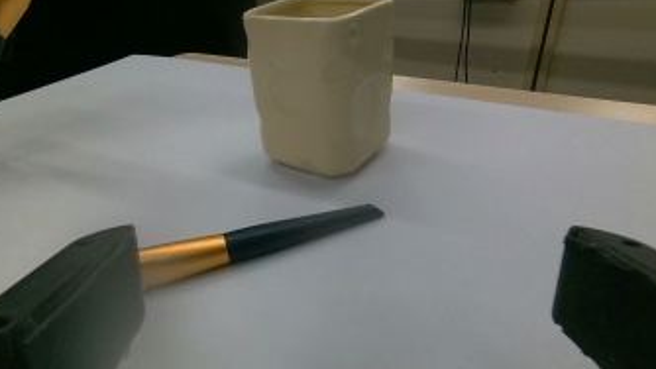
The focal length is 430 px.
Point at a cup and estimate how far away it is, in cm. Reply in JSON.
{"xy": [319, 32], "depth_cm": 24.4}
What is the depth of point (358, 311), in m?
0.20
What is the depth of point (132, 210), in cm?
29.6
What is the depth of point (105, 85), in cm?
54.1
